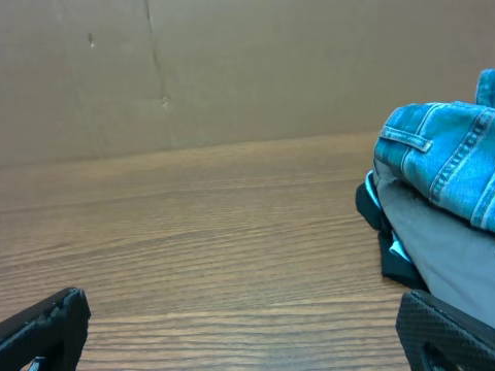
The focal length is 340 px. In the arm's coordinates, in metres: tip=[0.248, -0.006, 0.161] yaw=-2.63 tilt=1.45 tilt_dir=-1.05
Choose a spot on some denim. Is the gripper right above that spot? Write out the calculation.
Denim: pixel (483, 155)
Spot straight below the gripper: below the picture
Error right in the picture ≈ 0.201 m
Error up in the picture ≈ 0.196 m
Picture right, in the arm's axes = (cos(yaw), sin(yaw)) = (cos(-2.63), sin(-2.63)) = (-0.872, -0.490)
Picture up, in the arm's axes = (-sin(yaw), cos(yaw)) = (0.490, -0.872)
Move = error right × picture right + error up × picture up = 0.201 × (-0.872, -0.490) + 0.196 × (0.490, -0.872) = (-0.079, -0.269) m
Goal = tip + move = (0.248, -0.006) + (-0.079, -0.269) = (0.169, -0.275) m
Length of the move = √((-0.079)² + (-0.269)²) = 0.280 m
Lined up (within 0.02 m)? 0.280 ≥ 0.02, so no
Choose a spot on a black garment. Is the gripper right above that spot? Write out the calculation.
Black garment: pixel (397, 269)
Spot straight below the gripper: below the picture
Error right in the picture ≈ 0.129 m
Error up in the picture ≈ 0.163 m
Picture right, in the arm's axes = (cos(yaw), sin(yaw)) = (cos(-2.63), sin(-2.63)) = (-0.872, -0.490)
Picture up, in the arm's axes = (-sin(yaw), cos(yaw)) = (0.490, -0.872)
Move = error right × picture right + error up × picture up = 0.129 × (-0.872, -0.490) + 0.163 × (0.490, -0.872) = (-0.033, -0.205) m
Goal = tip + move = (0.248, -0.006) + (-0.033, -0.205) = (0.215, -0.211) m
Length of the move = √((-0.033)² + (-0.205)²) = 0.208 m
Lined up (within 0.02 m)? 0.208 ≥ 0.02, so no
